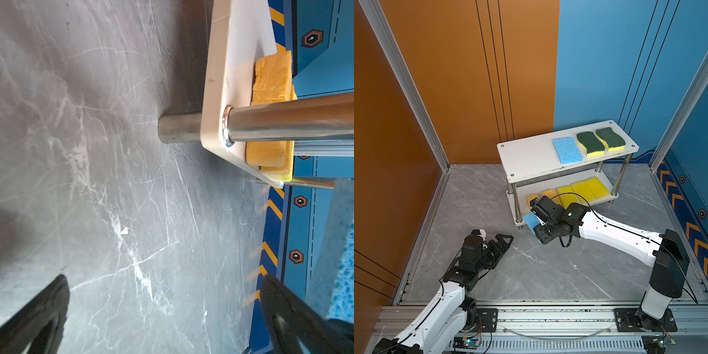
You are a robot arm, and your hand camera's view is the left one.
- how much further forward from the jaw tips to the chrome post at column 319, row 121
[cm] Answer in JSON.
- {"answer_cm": 5.8}
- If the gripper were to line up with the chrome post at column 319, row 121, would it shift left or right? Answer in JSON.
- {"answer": "right"}
